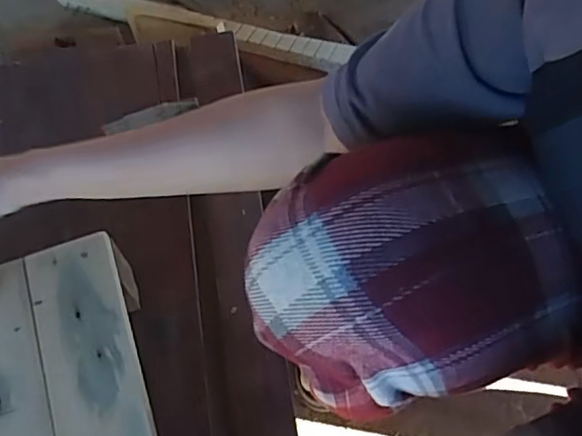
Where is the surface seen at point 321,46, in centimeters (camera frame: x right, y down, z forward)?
(4.5, -25.5, 85.4)

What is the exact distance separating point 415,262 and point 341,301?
0.122 feet

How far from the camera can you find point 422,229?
261mm

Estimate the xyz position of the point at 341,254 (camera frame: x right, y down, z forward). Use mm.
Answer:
(23, 16, 256)

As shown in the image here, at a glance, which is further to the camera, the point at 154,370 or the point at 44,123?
the point at 44,123

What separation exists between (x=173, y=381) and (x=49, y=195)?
21.3 centimetres

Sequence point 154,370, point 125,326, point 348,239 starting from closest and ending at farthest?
point 348,239
point 125,326
point 154,370

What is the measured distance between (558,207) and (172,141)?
10.98 inches

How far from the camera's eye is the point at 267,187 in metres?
0.454

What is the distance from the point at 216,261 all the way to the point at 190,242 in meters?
0.030

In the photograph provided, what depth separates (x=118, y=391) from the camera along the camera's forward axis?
0.456 meters

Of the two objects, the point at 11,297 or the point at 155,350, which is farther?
the point at 155,350

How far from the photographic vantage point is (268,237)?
28.5cm

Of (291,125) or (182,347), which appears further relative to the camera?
(182,347)

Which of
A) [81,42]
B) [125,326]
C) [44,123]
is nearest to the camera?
[125,326]

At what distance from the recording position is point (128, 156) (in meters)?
0.448

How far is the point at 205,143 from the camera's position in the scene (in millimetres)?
443

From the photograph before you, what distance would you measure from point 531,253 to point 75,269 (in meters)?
0.366

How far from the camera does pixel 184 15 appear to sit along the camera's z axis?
0.883 metres

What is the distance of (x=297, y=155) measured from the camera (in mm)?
431

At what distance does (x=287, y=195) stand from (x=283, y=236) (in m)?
0.033

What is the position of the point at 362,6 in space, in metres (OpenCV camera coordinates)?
(0.124, -0.364, 0.983)

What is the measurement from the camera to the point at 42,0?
3.390ft
